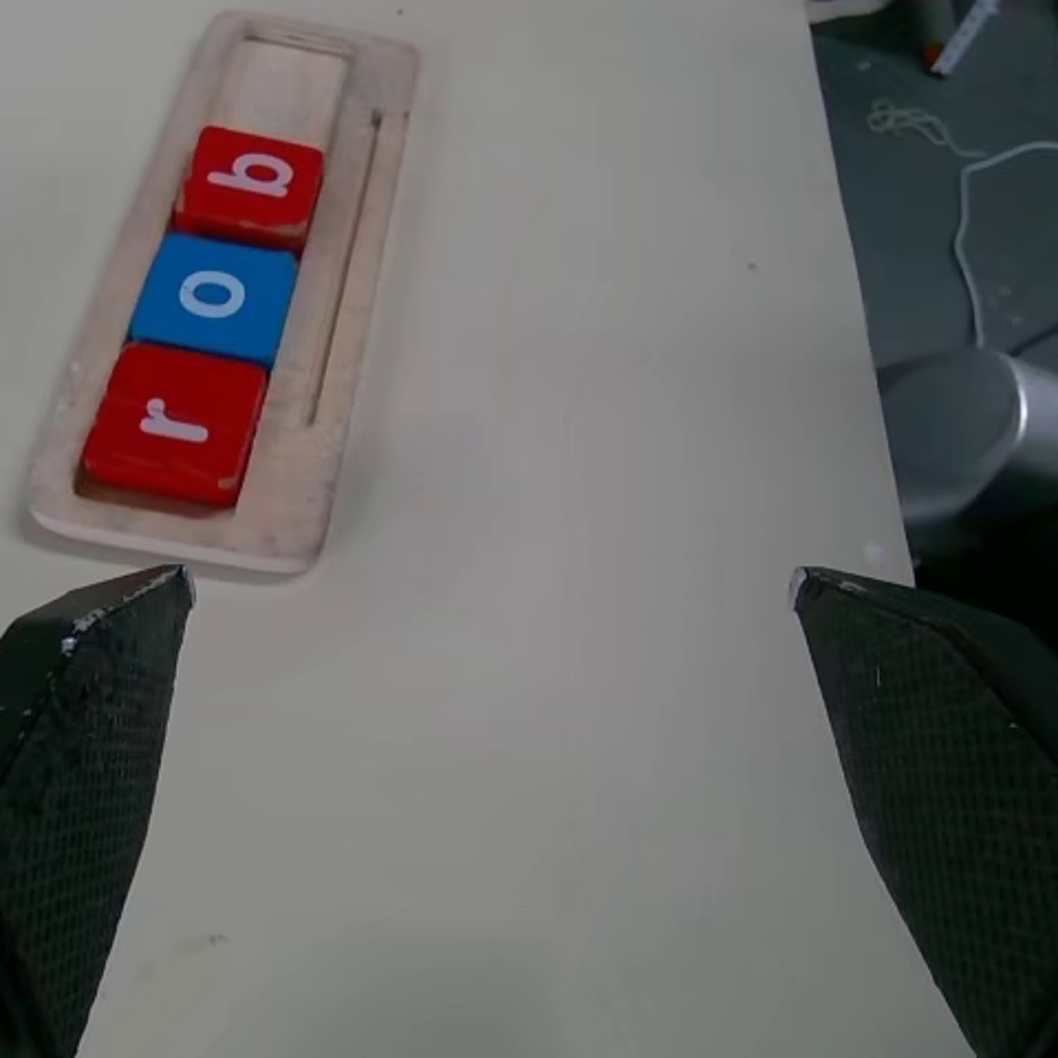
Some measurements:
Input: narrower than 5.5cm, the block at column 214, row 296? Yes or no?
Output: yes
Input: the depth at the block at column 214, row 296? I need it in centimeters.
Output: about 19.2cm
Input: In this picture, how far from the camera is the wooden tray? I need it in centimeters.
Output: about 23.5cm
